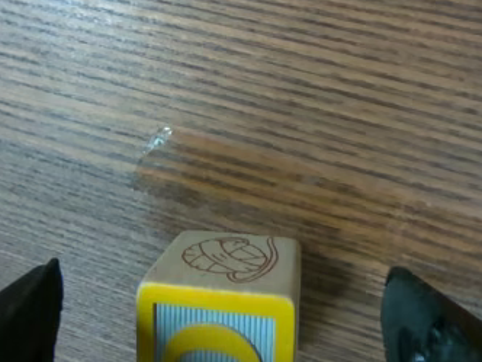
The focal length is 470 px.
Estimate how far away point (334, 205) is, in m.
0.11
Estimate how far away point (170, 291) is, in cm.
8.4
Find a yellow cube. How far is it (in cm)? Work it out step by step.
Location: (218, 297)
Opposite edges: (137, 305), (298, 305)
Size in the image = 298 - 137 = 161 px
Actual size ~ 2.9 cm
Distance from the camera = focal length * actual size / size in the image = 470 * 2.9 / 161 = 8.5 cm
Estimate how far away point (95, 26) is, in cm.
11.5
